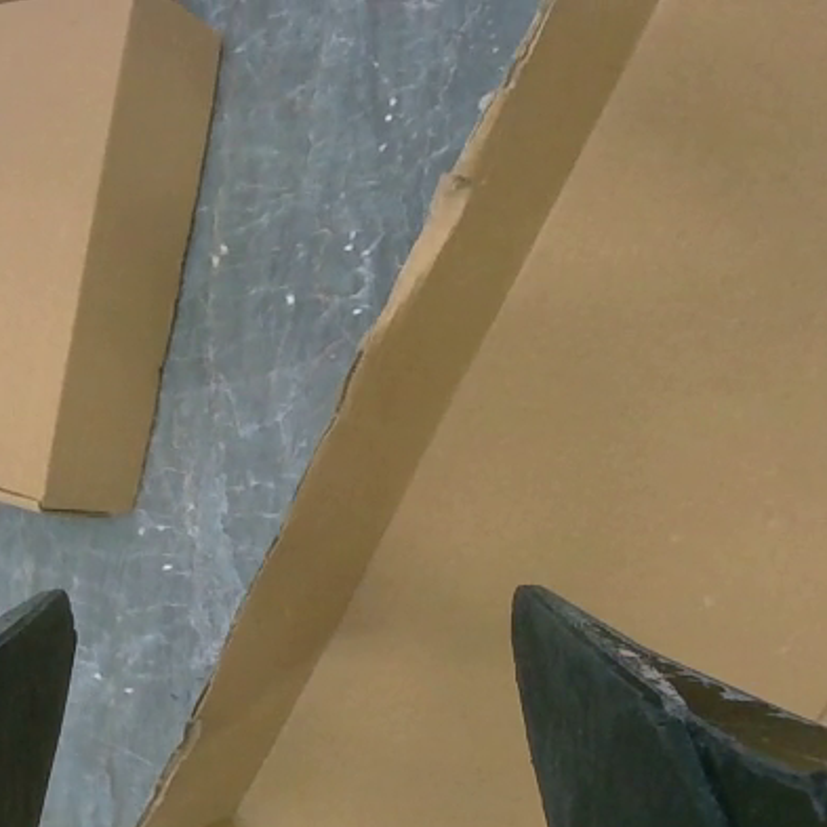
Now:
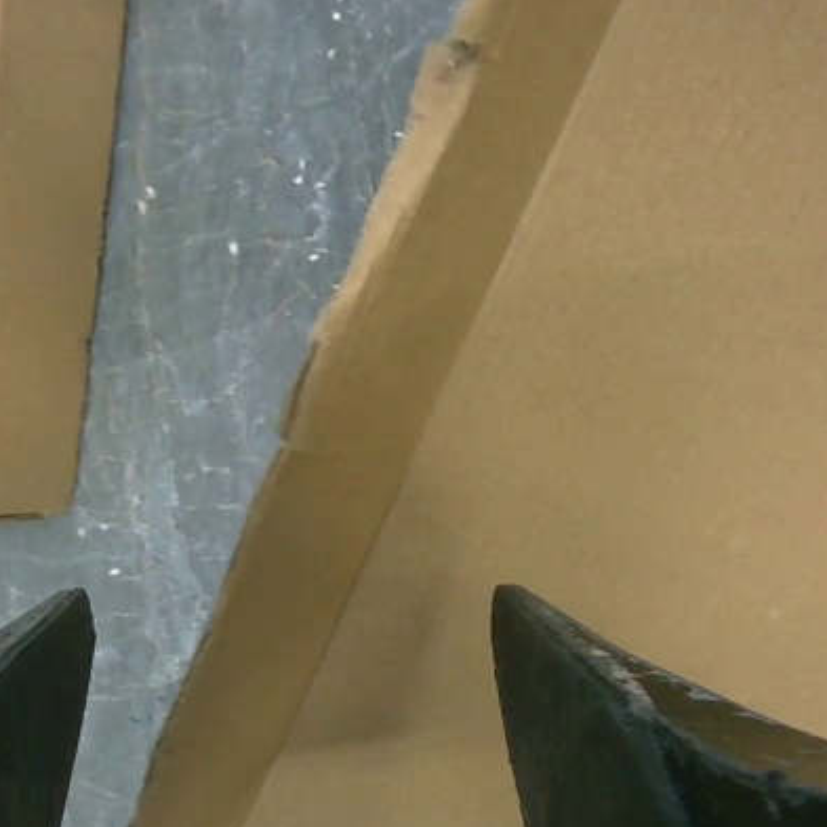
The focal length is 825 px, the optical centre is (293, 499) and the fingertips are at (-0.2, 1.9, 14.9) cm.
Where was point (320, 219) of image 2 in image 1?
[365, 281]
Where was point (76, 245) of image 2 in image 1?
[158, 288]
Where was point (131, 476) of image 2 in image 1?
[188, 486]
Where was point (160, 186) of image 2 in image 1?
[233, 244]
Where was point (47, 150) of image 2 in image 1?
[142, 209]
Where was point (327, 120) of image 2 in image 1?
[375, 201]
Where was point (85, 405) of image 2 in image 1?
[153, 423]
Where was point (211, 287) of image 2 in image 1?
[269, 330]
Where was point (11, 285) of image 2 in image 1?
[104, 318]
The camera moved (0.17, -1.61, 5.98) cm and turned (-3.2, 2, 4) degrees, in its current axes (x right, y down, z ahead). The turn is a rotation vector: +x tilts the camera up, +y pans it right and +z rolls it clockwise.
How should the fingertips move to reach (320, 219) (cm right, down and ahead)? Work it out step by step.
Match in image 1: (365, 281)
Lens distortion: small
Without the rotation = (365, 281) rotated by (3.2, -2, -4) degrees = (320, 228)
Shift in y = 228 − 219 = 9 px, too small to triangulate
Depth by eye ≈ 31.4 cm
Right of the camera = (x − centre x) × depth / focal length = (320 − 293) × 31.4 / 825 = 1.0 cm
Down from the camera = (y − centre y) × depth / focal length = (219 − 499) × 31.4 / 825 = -10.7 cm
From the fingertips = (right, down, depth) − fingertips = (1.0, -10.7, 31.4) − (-0.2, 1.9, 14.9) = (1.2, -12.6, 16.5) cm
If I closed now, would that point be between the fingertips? no
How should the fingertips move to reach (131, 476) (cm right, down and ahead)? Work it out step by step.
Match in image 1: (188, 486)
Lens distortion: small
Without the rotation = (188, 486) rotated by (3.2, -2, -4) degrees = (156, 448)
Shift in y = 448 − 476 = -28 px
Pixels from centre = 448 − 499 = -51 px
Depth = (focal length × move down − pixels from centre × move ahead) / shift = (825 × (-1.61) − (-51) × 5.98) / (-28) = (-1328.25 − (-304.98)) / (-28) = -1023.27 / (-28) = 36.5 cm
Right of the camera = (x − centre x) × depth / focal length = (131 − 293) × 36.5 / 825 = -7.2 cm
Down from the camera = (y − centre y) × depth / focal length = (476 − 499) × 36.5 / 825 = -1.0 cm
From the fingertips = (right, down, depth) − fingertips = (-7.2, -1.0, 36.5) − (-0.2, 1.9, 14.9) = (-7.0, -2.9, 21.6) cm
If I closed now, would that point be between the fingertips? no
